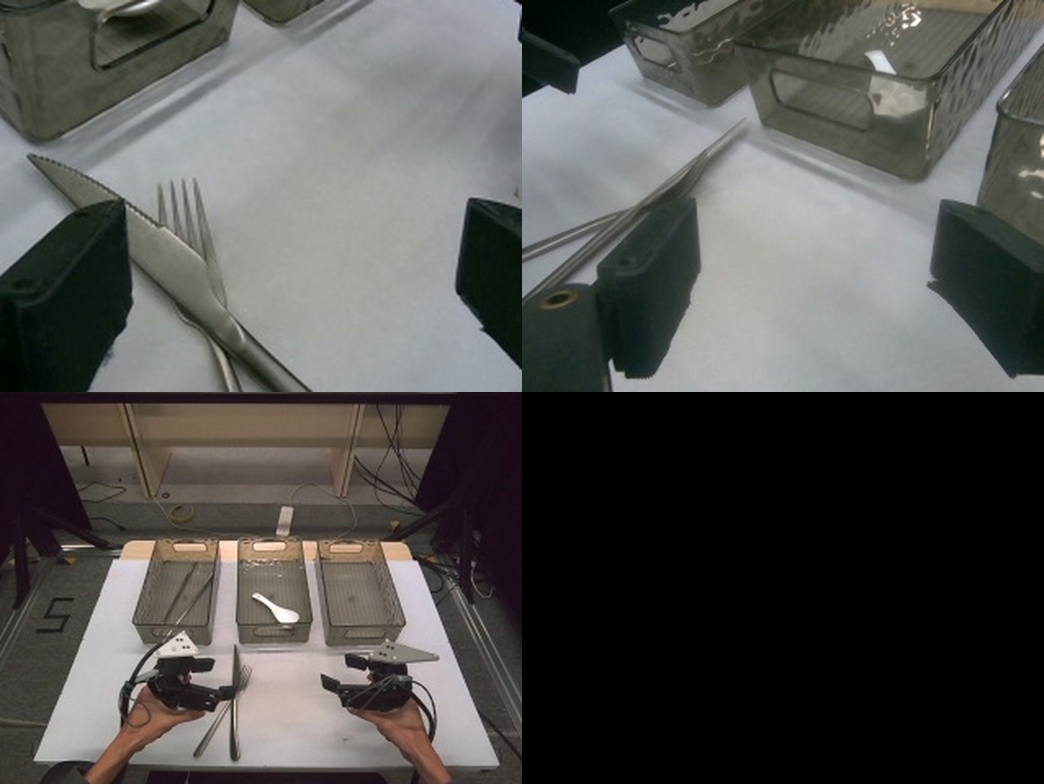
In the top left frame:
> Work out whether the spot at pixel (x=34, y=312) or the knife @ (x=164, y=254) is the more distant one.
the knife @ (x=164, y=254)
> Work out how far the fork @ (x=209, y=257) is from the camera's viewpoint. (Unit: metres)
around 0.207 m
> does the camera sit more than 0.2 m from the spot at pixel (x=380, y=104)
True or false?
true
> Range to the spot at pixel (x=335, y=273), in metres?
around 0.220 m
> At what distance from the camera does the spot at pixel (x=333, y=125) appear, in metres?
around 0.280 m
